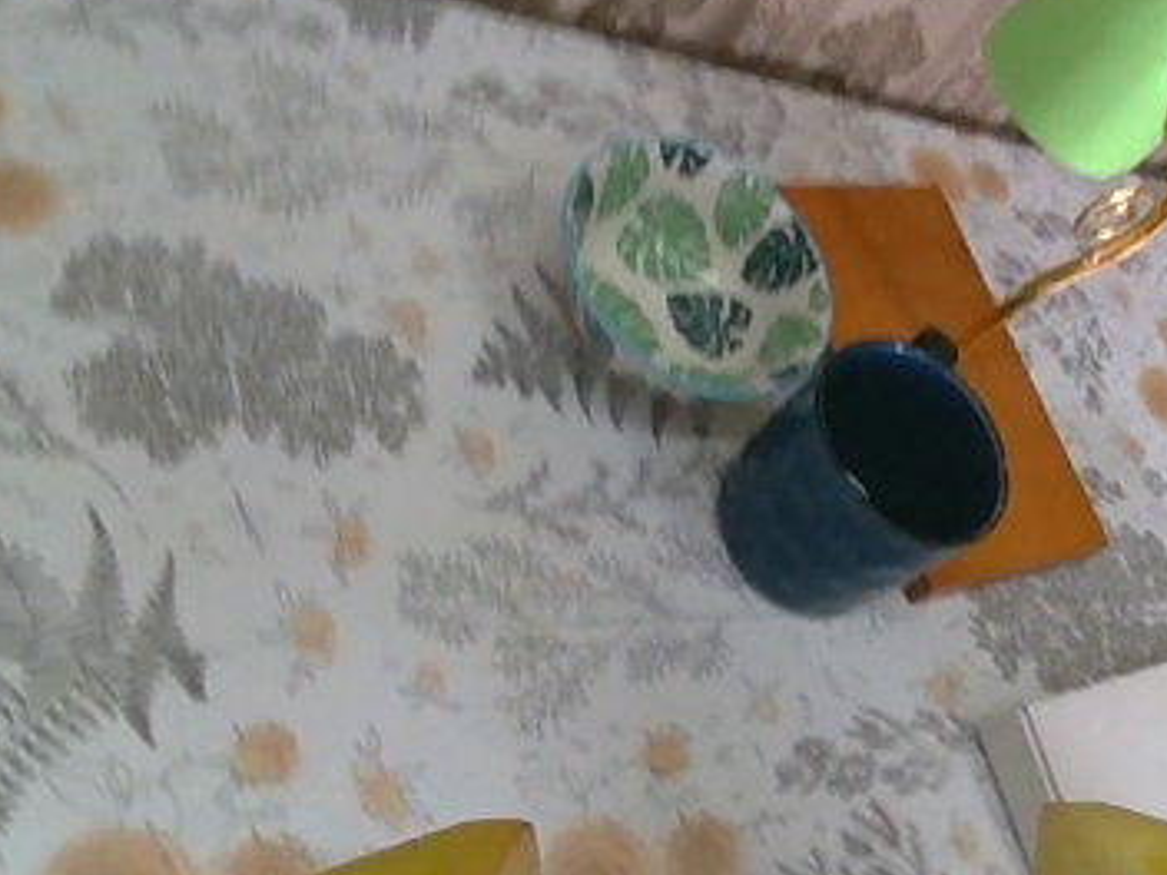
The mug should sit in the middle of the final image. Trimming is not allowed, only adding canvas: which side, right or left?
Right

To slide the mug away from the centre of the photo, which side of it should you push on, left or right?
Left

